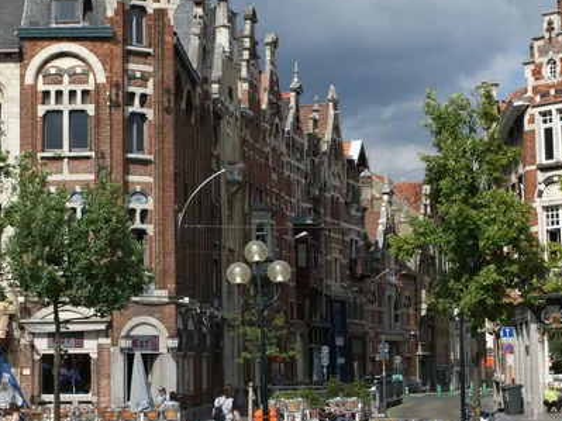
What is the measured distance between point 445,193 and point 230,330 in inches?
1324

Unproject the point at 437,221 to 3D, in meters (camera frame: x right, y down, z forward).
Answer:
(3.48, 0.25, 30.44)

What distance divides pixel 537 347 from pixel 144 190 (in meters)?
14.9

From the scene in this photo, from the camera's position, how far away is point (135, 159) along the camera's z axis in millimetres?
48802

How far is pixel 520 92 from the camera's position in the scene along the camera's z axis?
161 ft

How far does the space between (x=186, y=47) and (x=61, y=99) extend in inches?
465

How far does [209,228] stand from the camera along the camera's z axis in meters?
57.8

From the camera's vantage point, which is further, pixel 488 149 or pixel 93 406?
pixel 93 406

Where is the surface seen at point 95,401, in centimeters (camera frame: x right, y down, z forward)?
(-637, 656, 4710)

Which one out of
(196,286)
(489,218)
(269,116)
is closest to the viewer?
(489,218)

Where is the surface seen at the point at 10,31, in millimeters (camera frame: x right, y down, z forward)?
(-9678, -6402, 49313)

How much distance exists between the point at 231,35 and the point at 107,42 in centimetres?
1909

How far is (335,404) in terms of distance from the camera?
111 feet

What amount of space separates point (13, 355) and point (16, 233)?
756 inches

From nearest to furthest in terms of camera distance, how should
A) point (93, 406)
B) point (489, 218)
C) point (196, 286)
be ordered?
point (489, 218)
point (93, 406)
point (196, 286)

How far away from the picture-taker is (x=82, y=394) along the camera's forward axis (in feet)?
155

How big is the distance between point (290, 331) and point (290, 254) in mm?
4381

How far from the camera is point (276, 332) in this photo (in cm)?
6474

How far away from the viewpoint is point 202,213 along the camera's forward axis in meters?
56.4

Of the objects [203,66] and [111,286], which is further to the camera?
[203,66]

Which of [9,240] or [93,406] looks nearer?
[9,240]

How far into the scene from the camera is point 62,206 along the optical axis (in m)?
29.3

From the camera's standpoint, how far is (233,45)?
223 ft
